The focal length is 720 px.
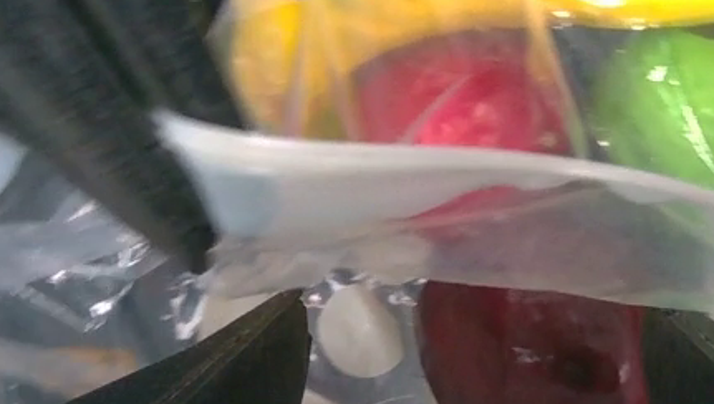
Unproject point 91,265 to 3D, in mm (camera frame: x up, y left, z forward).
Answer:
(-28, 113, 335)

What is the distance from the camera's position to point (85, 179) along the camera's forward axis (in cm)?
7.9

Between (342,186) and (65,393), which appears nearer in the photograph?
(342,186)

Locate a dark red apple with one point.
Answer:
(544, 378)

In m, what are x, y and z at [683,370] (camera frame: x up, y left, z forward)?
(-0.027, -0.051, 0.106)

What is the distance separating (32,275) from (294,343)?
0.244m

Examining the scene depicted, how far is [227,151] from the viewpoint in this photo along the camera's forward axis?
0.076 m

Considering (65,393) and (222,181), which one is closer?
(222,181)

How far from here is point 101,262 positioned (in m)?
0.334

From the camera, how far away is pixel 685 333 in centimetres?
10.8

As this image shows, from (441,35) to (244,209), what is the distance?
0.113 m

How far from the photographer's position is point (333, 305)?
287 mm

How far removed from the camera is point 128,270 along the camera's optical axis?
329mm

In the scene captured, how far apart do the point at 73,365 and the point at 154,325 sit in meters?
0.045

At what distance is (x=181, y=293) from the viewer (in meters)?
0.317

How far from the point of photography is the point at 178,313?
0.318m

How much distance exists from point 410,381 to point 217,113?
21.2cm
